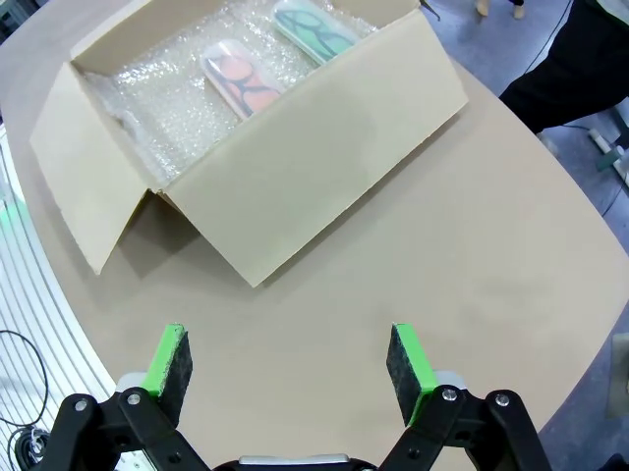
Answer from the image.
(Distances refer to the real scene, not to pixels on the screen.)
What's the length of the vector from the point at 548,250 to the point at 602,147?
1551 mm.
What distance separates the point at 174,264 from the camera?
374 mm.
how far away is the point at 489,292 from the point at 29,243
596 mm.
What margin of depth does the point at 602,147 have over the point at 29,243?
919 mm.
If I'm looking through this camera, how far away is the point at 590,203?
383 mm.
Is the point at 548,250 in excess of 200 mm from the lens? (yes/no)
Yes.
